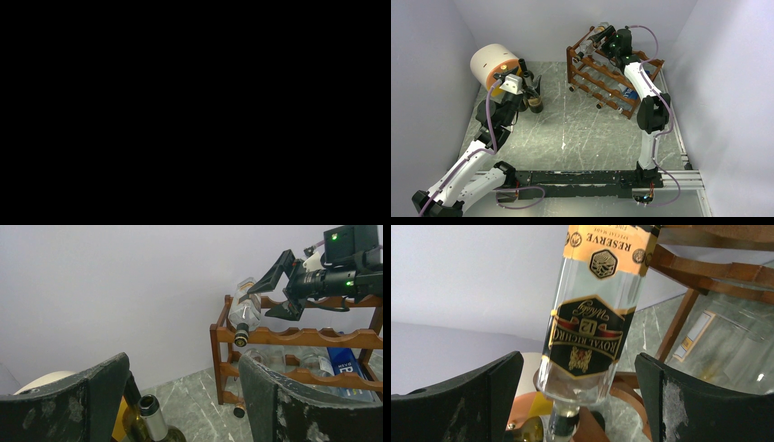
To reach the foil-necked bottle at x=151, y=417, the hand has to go left.
